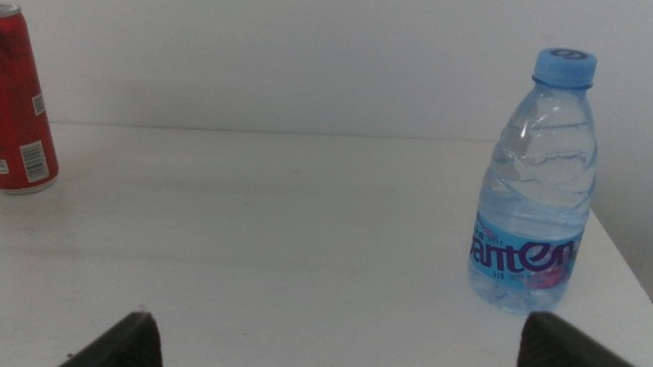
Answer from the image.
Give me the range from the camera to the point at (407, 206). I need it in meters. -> 0.51m
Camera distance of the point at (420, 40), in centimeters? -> 60cm
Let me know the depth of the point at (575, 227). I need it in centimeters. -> 37cm
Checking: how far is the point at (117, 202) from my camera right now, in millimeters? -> 489mm
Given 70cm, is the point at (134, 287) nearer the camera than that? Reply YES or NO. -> YES
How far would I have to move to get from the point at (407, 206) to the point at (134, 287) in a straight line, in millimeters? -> 239mm
